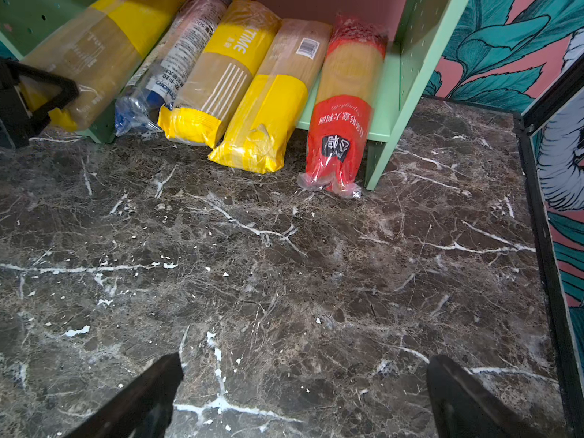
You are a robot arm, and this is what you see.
Prompt: Should the camera pan left to bring the yellow-ended pack at 194,122 to the centre of the shot?
Response: Yes.

Prompt: To slide the red-ended spaghetti pack at 343,112 toward the yellow-ended pack at 194,122, which way should I push it, right or left, from the camera's view?
Response: Left.

